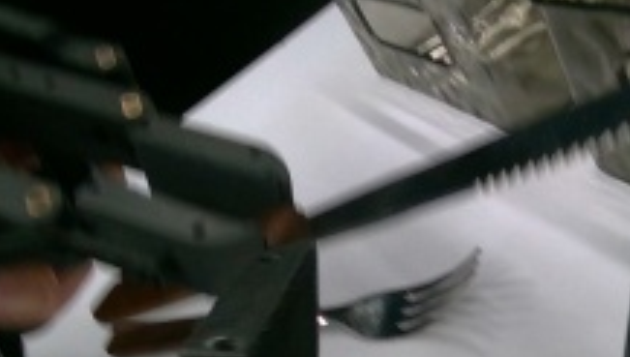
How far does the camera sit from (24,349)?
390 millimetres

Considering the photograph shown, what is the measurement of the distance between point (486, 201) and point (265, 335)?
0.195 meters

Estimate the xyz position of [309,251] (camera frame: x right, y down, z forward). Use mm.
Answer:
(-1, 11, 100)

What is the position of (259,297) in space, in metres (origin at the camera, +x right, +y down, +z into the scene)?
(-0.007, 0.015, 0.083)

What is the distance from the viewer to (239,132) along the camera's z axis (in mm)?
441

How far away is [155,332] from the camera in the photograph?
0.983ft

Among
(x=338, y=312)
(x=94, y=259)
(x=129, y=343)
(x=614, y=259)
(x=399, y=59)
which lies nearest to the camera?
(x=94, y=259)

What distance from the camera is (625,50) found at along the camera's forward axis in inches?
6.66

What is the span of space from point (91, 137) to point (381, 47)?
212 millimetres

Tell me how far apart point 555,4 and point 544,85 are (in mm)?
78

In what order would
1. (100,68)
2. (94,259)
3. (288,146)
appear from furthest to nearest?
1. (288,146)
2. (100,68)
3. (94,259)

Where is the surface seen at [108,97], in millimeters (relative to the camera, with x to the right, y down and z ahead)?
(-50, -20, 168)

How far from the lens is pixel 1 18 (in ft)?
0.609

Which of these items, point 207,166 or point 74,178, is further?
point 74,178

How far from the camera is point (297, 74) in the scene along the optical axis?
18.11 inches

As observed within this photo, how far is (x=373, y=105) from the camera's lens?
36.8 centimetres

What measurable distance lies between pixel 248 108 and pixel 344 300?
230mm

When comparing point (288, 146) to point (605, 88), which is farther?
point (288, 146)

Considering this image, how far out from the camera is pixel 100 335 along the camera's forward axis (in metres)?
0.346

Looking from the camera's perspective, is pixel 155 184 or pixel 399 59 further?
pixel 399 59

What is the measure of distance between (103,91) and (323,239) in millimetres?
70

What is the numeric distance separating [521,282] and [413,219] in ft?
0.224

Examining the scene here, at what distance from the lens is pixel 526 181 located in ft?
0.818
